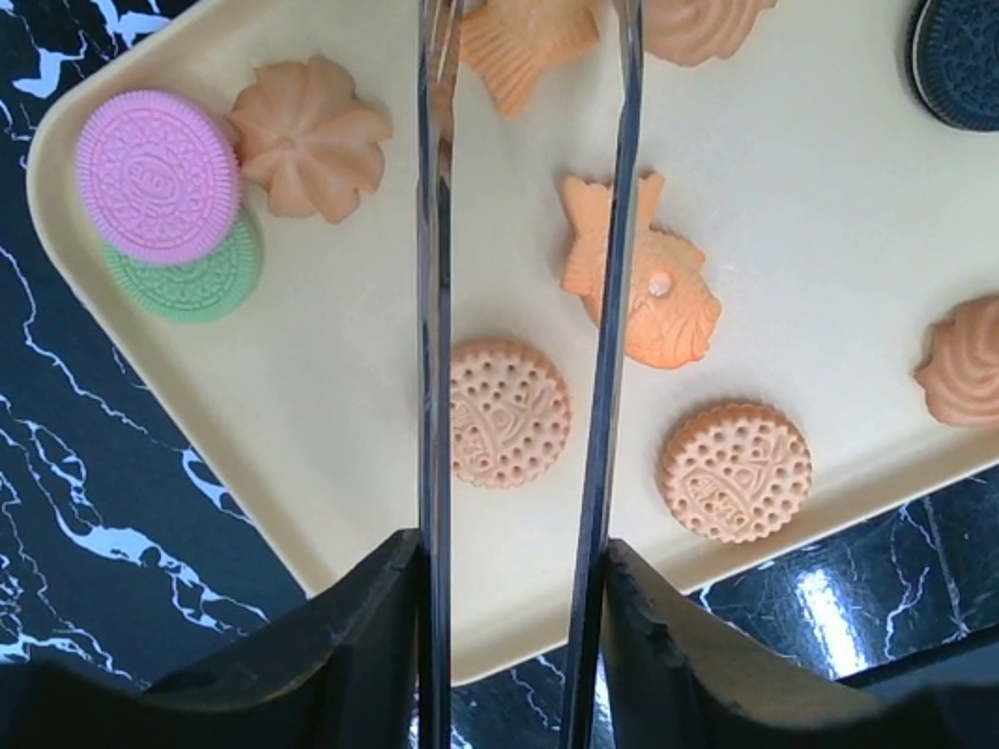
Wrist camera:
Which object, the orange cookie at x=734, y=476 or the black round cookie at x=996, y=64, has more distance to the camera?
orange cookie

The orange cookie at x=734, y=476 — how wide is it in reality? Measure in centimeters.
4.8

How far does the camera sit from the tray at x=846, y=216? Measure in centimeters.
21.1

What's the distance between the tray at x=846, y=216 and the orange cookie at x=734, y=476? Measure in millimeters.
84

